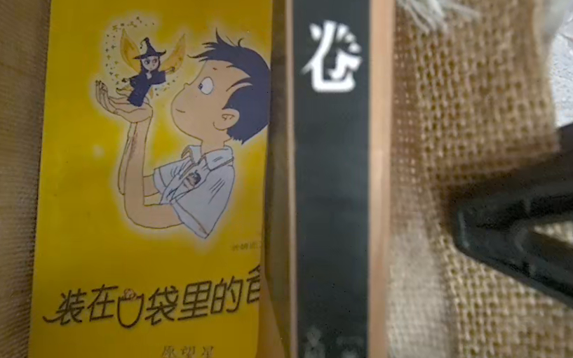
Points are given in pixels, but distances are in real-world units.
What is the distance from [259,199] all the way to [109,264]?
0.251ft

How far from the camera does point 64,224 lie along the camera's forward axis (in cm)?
24.3

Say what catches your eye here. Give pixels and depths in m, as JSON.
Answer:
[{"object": "yellow cartoon book", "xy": [151, 205], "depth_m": 0.239}, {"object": "brown-and-black book", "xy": [334, 24], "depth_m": 0.052}]

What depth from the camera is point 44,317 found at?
244 mm

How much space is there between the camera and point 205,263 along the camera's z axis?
0.776ft

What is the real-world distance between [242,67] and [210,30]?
0.078 feet

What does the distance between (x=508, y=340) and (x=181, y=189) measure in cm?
17.3

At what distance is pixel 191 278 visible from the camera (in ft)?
0.778

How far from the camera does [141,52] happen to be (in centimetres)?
23.9

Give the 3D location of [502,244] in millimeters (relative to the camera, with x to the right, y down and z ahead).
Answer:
(44, 12, 92)

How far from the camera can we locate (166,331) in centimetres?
23.8

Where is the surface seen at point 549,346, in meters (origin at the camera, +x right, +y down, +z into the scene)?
(0.051, 0.030, 0.090)

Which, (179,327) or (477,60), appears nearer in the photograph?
(477,60)

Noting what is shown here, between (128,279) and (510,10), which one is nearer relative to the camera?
(510,10)

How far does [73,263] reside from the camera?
0.795 ft

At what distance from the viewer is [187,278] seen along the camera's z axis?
0.778ft

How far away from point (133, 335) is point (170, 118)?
0.317ft
